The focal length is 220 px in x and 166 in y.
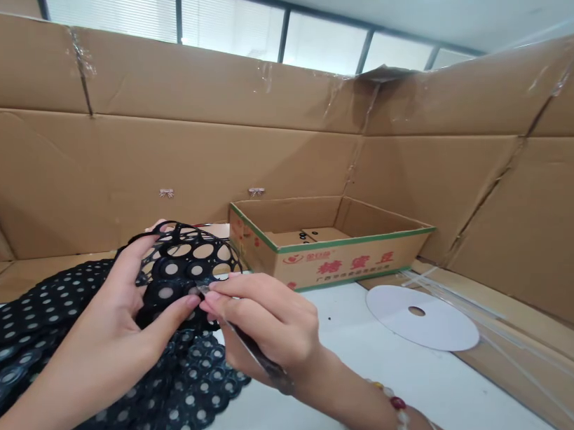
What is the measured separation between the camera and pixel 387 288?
585mm

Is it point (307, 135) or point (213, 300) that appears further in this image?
point (307, 135)

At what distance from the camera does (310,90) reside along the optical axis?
0.558 m

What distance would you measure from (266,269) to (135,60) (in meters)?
0.592

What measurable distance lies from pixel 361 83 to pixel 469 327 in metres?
0.745

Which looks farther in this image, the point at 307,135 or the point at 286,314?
the point at 307,135

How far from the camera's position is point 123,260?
0.452 feet

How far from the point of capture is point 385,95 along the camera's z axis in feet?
2.089

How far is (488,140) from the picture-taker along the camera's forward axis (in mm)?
507

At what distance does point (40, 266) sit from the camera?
17.00 inches

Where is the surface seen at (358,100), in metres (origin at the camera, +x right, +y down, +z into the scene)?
(0.188, -0.411, 0.644)

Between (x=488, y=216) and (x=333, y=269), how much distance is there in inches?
12.96

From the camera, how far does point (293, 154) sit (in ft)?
2.109

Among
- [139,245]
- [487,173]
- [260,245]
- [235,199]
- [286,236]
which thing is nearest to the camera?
[139,245]

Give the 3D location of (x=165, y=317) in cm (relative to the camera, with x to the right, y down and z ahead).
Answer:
(-8.4, 9.5, 14.6)

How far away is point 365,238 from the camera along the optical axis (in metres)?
0.504

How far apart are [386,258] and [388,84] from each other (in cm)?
58.6

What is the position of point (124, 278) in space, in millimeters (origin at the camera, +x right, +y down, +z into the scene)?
(-106, 56, 132)

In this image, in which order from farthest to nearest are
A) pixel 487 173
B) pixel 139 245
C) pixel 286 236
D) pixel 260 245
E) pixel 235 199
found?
pixel 286 236
pixel 235 199
pixel 487 173
pixel 260 245
pixel 139 245

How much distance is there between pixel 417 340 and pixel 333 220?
47.6 cm

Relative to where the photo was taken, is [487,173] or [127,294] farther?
[487,173]

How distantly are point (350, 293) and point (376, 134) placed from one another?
55.5 centimetres

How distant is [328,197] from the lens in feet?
2.587
